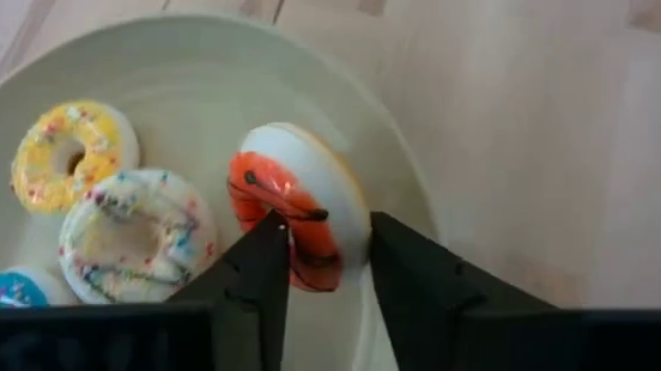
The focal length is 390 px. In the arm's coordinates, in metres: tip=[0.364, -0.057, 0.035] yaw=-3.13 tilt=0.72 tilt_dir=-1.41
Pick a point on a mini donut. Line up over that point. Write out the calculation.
Mini donut: pixel (297, 218)
Going straight down, the gripper lands at: (333, 227)
Gap right in the image: about -0.008 m
Gap up in the image: about -0.001 m
Image right, in the arm's axes = (cos(yaw), sin(yaw)) = (cos(-3.13), sin(-3.13)) = (-1.000, -0.012)
Image up, in the arm's axes = (-sin(yaw), cos(yaw)) = (0.012, -1.000)
Move = gap right * image right + gap up * image up = -0.008 * (-1.000, -0.012) + (-0.001) * (0.012, -1.000) = (0.008, 0.001) m
New position = tip + move = (0.364, -0.057) + (0.008, 0.001) = (0.372, -0.056) m
Length of the move = sqrt(0.008^2 + 0.001^2) = 0.008 m
Lined up to begin with (within 0.02 m)? 0.008 < 0.02, so yes
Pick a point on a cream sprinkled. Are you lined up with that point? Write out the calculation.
Cream sprinkled: pixel (137, 233)
Going straight down, the gripper lands at: (333, 227)
Gap right in the image: about -0.061 m
Gap up in the image: about 0.000 m
Image right, in the arm's axes = (cos(yaw), sin(yaw)) = (cos(-3.13), sin(-3.13)) = (-1.000, -0.012)
Image up, in the arm's axes = (-sin(yaw), cos(yaw)) = (0.012, -1.000)
Move = gap right * image right + gap up * image up = -0.061 * (-1.000, -0.012) + 0.000 * (0.012, -1.000) = (0.061, 0.001) m
New position = tip + move = (0.364, -0.057) + (0.061, 0.001) = (0.425, -0.056) m
Length of the move = sqrt(0.061^2 + 0.001^2) = 0.061 m
Lined up (within 0.02 m)? 0.061 >= 0.02, so no
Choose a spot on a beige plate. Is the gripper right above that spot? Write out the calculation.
Beige plate: pixel (200, 60)
Going straight down, the gripper lands at: (333, 227)
Gap right in the image: about -0.054 m
Gap up in the image: about 0.074 m
Image right, in the arm's axes = (cos(yaw), sin(yaw)) = (cos(-3.13), sin(-3.13)) = (-1.000, -0.012)
Image up, in the arm's axes = (-sin(yaw), cos(yaw)) = (0.012, -1.000)
Move = gap right * image right + gap up * image up = -0.054 * (-1.000, -0.012) + 0.074 * (0.012, -1.000) = (0.055, -0.073) m
New position = tip + move = (0.364, -0.057) + (0.055, -0.073) = (0.419, -0.130) m
Length of the move = sqrt(0.055^2 + (-0.073)^2) = 0.091 m
Lined up (within 0.02 m)? 0.091 >= 0.02, so no
